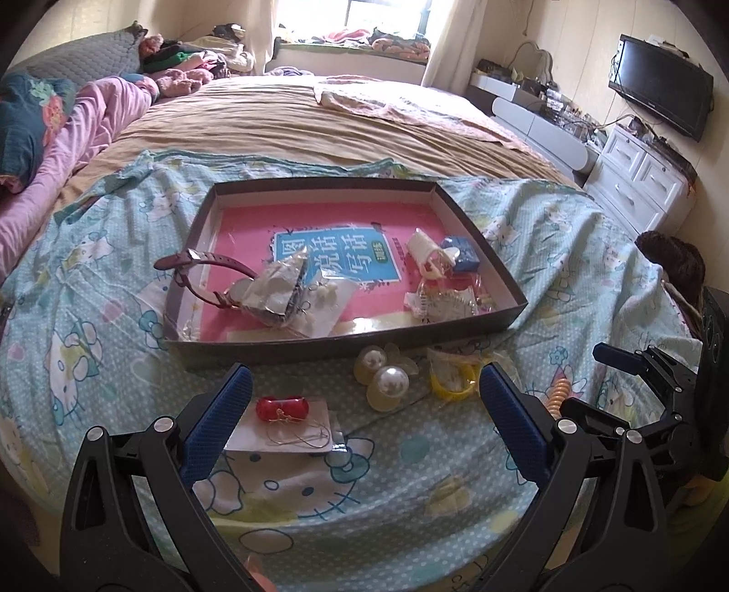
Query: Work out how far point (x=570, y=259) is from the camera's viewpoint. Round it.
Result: 0.36 m or so.
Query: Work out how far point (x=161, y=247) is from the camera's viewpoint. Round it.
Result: 0.25 m or so.
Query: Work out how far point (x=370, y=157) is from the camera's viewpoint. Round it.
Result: 0.49 m or so.
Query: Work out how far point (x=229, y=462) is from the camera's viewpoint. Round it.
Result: 0.14 m or so.
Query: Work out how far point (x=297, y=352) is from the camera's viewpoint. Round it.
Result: 0.18 m or so.
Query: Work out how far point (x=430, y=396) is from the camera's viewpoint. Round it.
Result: 0.20 m or so.
